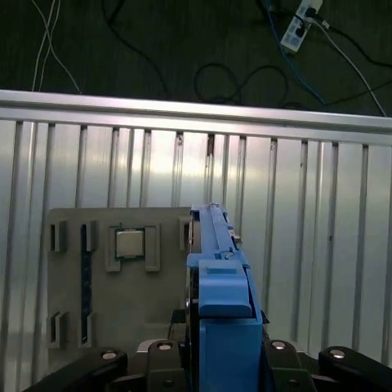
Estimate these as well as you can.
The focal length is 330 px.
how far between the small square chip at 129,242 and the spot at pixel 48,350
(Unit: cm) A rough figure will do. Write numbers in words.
sixteen centimetres

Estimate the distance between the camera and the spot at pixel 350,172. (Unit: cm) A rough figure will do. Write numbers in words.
forty-two centimetres

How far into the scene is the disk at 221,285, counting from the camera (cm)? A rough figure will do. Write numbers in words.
eleven centimetres

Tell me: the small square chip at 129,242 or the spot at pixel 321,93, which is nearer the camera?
the small square chip at 129,242

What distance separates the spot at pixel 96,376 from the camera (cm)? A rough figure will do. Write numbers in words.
ten centimetres

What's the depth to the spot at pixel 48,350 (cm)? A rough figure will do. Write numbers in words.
thirty-eight centimetres

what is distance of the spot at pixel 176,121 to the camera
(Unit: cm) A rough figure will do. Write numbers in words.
forty-one centimetres

